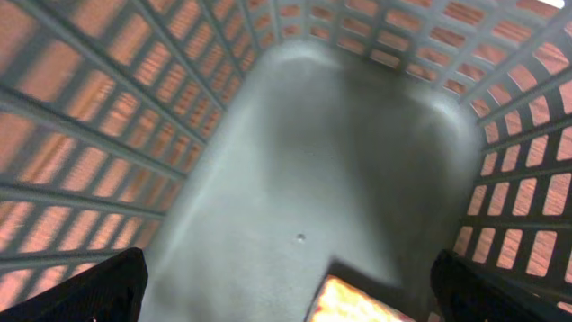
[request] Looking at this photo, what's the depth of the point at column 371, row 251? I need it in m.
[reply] 0.25 metres
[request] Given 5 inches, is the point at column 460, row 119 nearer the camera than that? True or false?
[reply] false
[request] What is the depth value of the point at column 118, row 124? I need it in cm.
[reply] 17 centimetres
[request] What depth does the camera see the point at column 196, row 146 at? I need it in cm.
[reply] 25 centimetres
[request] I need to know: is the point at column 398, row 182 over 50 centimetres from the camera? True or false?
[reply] false
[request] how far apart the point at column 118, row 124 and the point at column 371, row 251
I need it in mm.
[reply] 215 millimetres
